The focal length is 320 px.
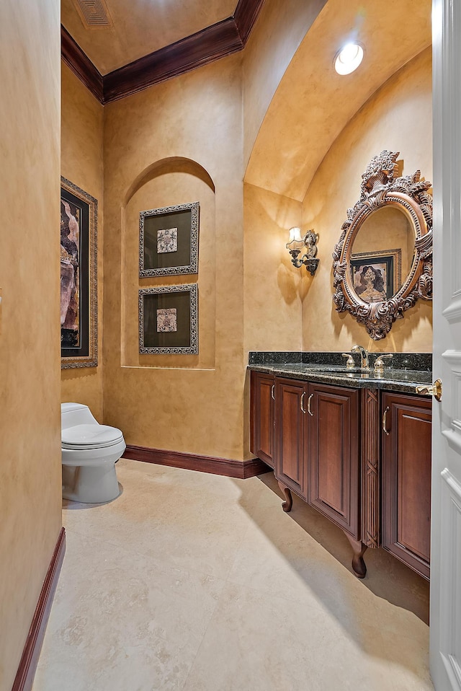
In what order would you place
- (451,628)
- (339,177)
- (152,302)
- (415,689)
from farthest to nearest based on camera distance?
(152,302), (339,177), (415,689), (451,628)

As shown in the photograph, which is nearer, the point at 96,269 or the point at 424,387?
the point at 424,387

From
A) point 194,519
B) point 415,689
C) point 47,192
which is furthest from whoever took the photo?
point 194,519

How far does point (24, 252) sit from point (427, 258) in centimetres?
196

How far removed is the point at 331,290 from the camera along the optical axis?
8.25ft

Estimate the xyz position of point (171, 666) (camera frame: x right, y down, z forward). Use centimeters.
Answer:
(-19, 104, 104)

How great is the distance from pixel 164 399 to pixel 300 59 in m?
2.60

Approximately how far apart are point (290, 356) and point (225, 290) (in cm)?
80

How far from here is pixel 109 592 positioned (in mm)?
1354

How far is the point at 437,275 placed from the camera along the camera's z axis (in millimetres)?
935

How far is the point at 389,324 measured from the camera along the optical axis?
2057mm

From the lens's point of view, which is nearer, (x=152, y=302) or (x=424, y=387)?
(x=424, y=387)

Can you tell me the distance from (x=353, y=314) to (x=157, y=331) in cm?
170

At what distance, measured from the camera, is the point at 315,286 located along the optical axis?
8.84ft

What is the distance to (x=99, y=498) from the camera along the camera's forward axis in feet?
7.08

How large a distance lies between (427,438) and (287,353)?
1663 mm

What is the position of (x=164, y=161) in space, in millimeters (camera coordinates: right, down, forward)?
(-603, -1678, 2932)

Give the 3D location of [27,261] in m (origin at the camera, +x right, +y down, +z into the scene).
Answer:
(-0.69, -0.28, 1.08)

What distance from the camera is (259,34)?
2336 mm

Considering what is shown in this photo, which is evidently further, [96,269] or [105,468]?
[96,269]

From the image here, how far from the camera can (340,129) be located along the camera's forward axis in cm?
241

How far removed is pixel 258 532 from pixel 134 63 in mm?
3896

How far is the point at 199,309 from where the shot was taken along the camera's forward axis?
281cm
